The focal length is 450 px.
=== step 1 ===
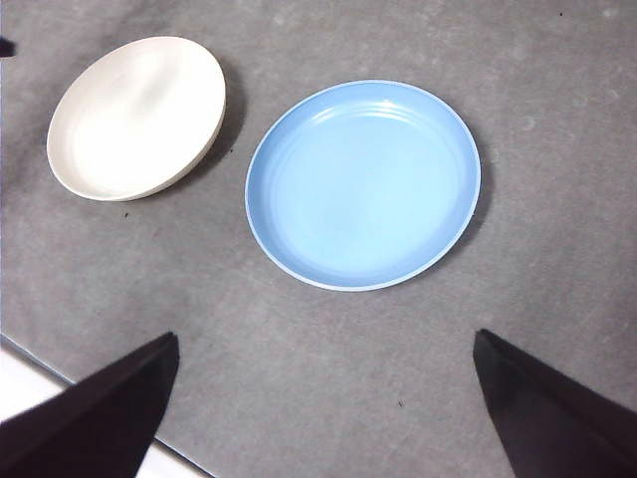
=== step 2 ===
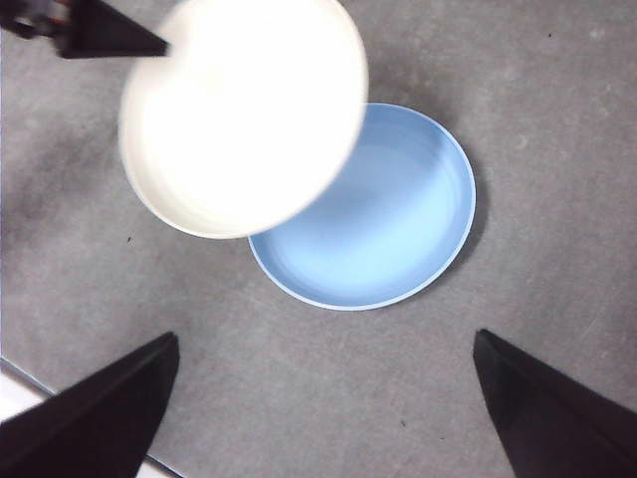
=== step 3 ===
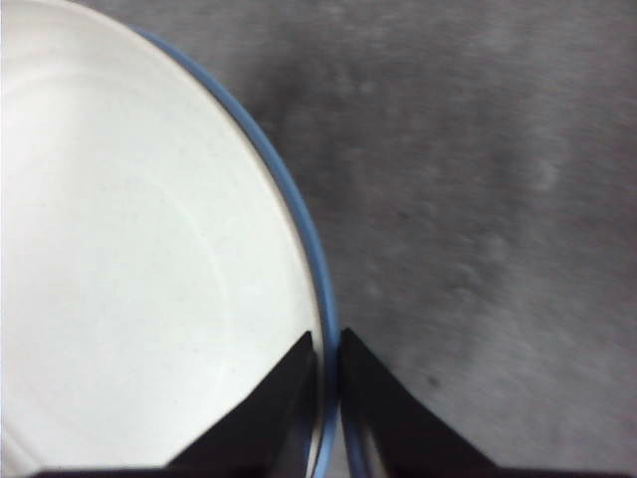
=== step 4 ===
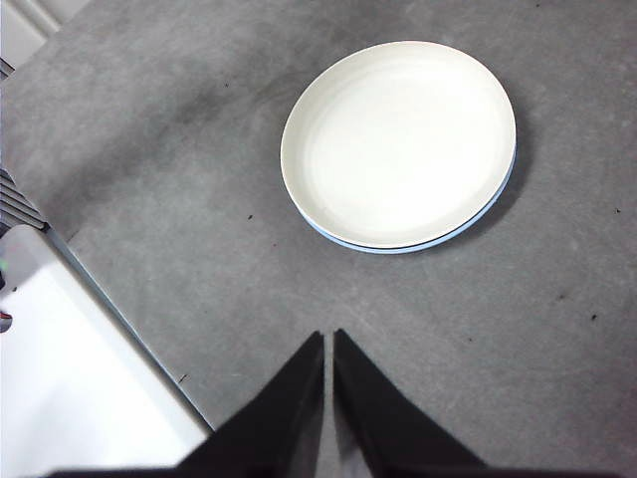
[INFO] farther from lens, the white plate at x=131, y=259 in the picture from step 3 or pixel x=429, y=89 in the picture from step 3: Pixel x=429, y=89 in the picture from step 3.
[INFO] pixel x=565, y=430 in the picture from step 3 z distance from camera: 0.205m.
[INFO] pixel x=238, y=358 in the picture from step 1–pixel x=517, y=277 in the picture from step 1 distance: 0.231m.
